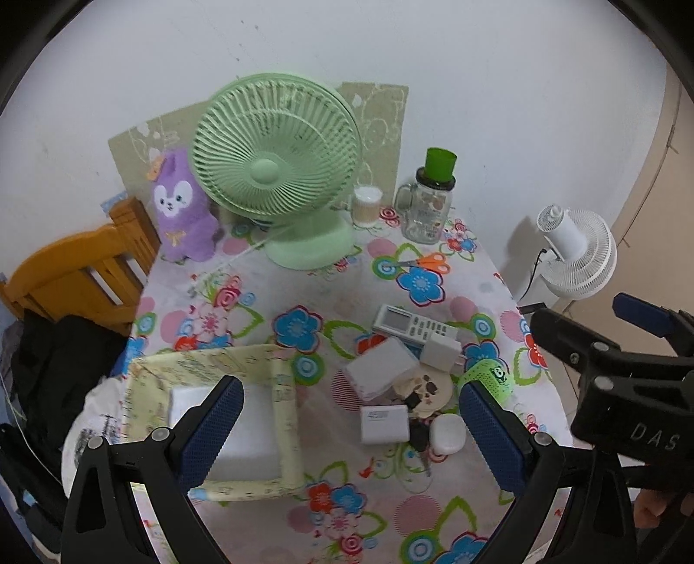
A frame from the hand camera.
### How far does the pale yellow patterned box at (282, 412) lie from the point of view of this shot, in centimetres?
Roughly 22.6 cm

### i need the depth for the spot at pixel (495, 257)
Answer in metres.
Roughly 0.810 m

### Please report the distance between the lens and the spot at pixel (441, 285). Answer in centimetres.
Roughly 44.5 cm

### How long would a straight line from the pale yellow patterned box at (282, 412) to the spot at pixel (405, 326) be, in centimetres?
Roughly 21.6 cm

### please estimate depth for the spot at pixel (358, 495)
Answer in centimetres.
Roughly 25.3 cm

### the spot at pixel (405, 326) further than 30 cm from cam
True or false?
True

